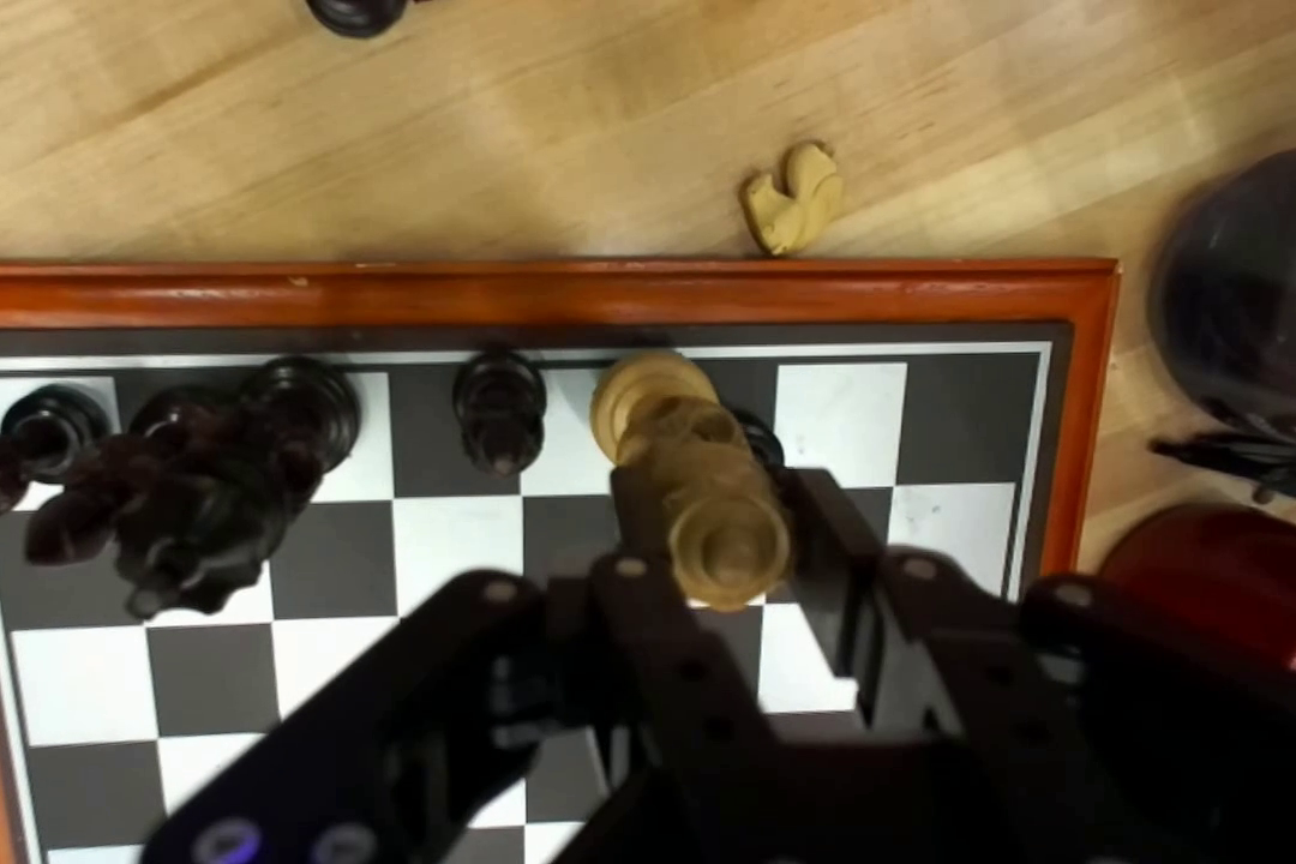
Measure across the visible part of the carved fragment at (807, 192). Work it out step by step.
Real size: about 3.1 cm
Opposite edges: (752, 232), (838, 171)
Size in pixels = sqrt((838 - 752)^2 + (232 - 171)^2) = 105 px
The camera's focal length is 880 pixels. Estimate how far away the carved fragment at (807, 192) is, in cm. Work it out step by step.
Depth = focal length * real size / size in pixels = 880 * 3.1 / 105 = 26.0 cm
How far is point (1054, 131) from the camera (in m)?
0.279
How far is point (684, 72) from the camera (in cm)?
26.7
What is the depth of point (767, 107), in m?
0.270
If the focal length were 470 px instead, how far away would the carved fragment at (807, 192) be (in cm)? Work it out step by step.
Depth = focal length * real size / size in pixels = 470 * 3.1 / 105 = 13.9 cm
